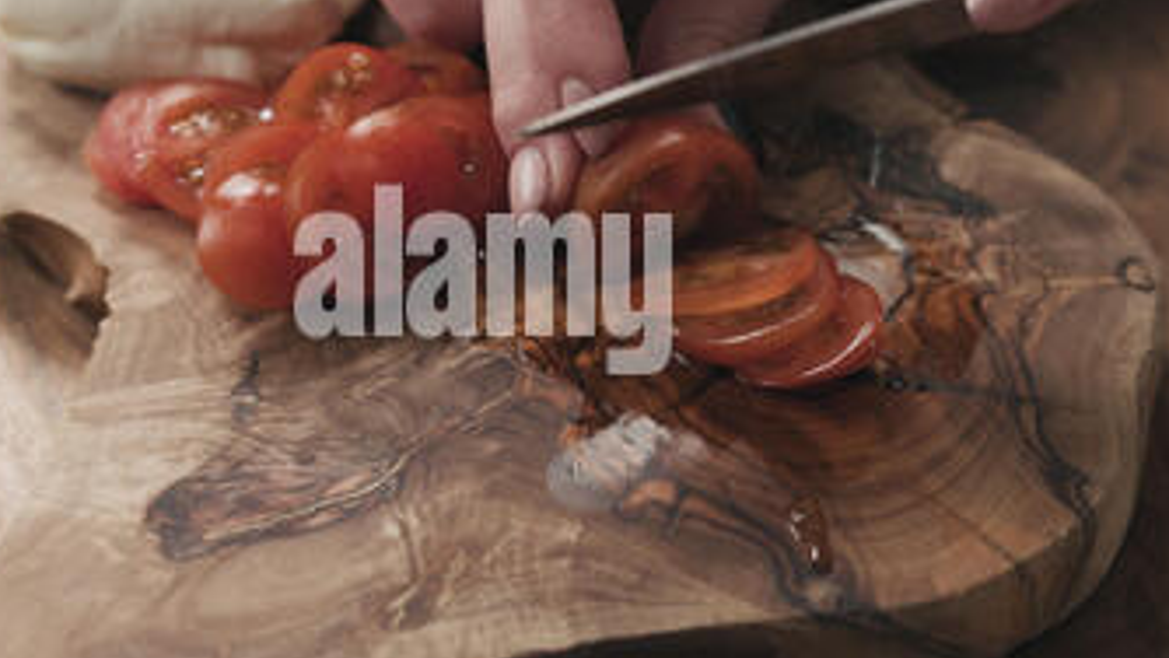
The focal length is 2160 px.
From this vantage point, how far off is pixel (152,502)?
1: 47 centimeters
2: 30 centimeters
2

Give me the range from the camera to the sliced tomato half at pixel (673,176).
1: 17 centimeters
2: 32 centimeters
2

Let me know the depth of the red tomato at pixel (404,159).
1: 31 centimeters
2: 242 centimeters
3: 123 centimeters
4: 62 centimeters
1

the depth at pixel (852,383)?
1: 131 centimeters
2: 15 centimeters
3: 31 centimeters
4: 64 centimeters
3

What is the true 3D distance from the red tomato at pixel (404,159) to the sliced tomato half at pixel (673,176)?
4 centimeters

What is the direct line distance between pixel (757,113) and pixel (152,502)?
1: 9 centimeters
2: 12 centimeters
2

